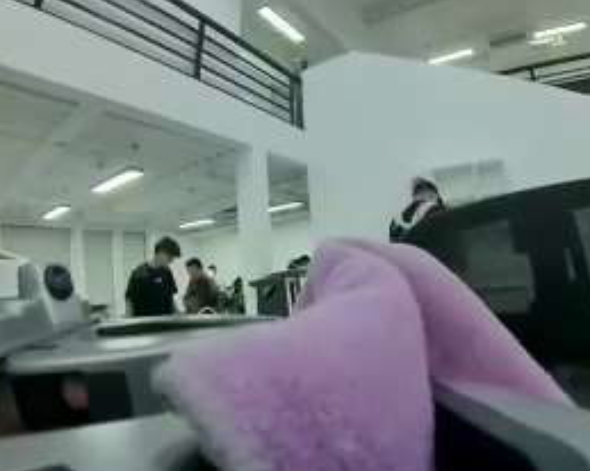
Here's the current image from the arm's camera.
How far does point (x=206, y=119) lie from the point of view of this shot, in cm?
293.4
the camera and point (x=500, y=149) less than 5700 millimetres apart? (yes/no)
Yes
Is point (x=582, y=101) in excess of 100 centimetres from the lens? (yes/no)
Yes
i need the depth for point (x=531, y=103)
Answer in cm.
246.6
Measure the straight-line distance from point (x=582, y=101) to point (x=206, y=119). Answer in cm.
340.3
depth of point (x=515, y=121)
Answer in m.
2.532
